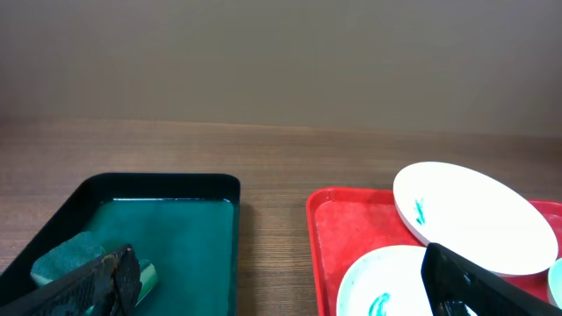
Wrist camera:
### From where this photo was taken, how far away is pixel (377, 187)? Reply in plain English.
I'd estimate 44.1 cm.

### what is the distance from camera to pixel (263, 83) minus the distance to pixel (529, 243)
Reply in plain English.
It's 22.8 cm farther away.

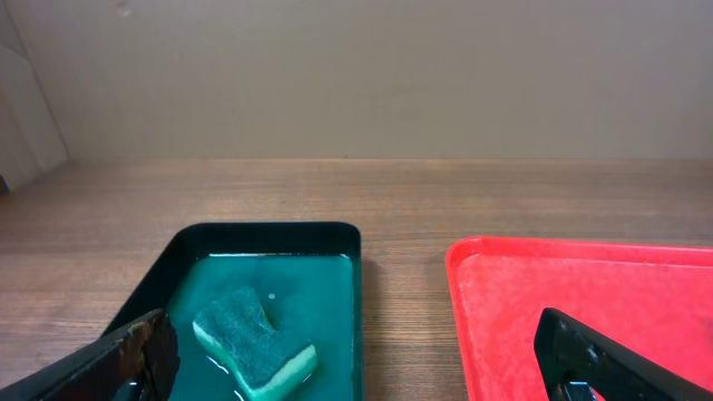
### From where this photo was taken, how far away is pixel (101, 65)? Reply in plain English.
I'd estimate 53.8 cm.

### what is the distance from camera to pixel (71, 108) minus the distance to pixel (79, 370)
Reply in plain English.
It's 50.9 cm farther away.

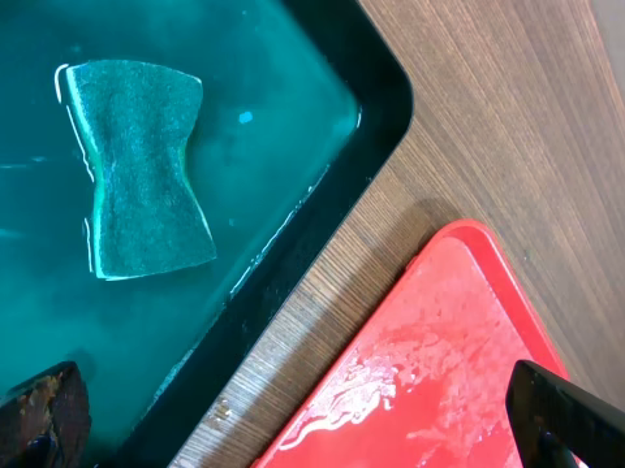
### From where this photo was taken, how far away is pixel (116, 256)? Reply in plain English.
I'd estimate 17.6 cm.

